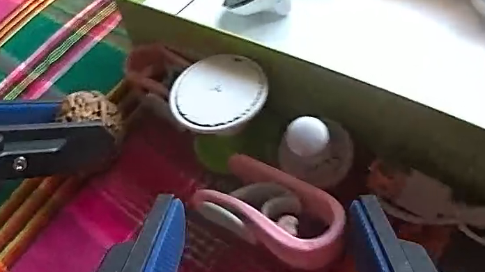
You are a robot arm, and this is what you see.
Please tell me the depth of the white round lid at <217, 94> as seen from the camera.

14 centimeters

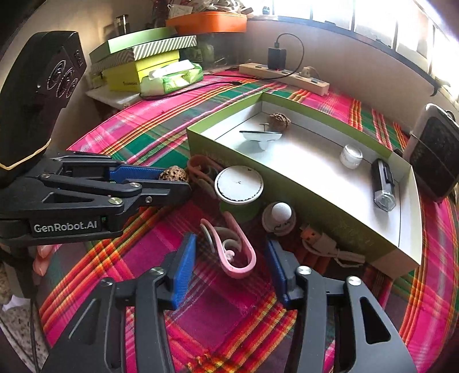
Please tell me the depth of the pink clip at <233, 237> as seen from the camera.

12 centimeters

